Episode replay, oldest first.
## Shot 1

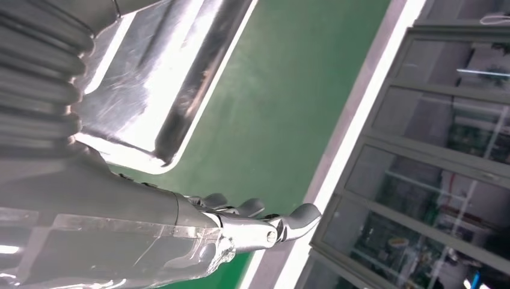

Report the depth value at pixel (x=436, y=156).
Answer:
Approx. 2.45 m
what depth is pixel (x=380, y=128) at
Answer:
Approx. 2.75 m
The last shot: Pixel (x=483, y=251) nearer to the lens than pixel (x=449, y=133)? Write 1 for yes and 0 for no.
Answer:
1
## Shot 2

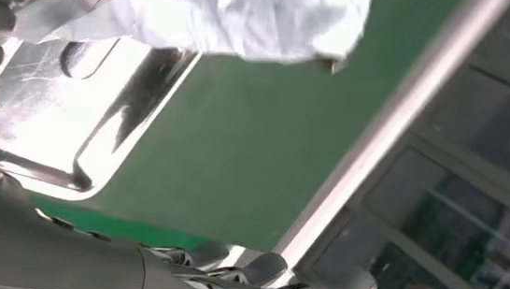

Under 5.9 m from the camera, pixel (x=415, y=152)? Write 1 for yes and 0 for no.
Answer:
1
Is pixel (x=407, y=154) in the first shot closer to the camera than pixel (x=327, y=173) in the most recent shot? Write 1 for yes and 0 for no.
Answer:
0
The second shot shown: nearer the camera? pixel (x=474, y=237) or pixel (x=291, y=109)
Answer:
Pixel (x=291, y=109)
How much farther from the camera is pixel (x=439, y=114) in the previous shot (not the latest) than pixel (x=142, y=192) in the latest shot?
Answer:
2.08 m
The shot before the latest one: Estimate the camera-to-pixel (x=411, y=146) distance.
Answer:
Approx. 2.57 m
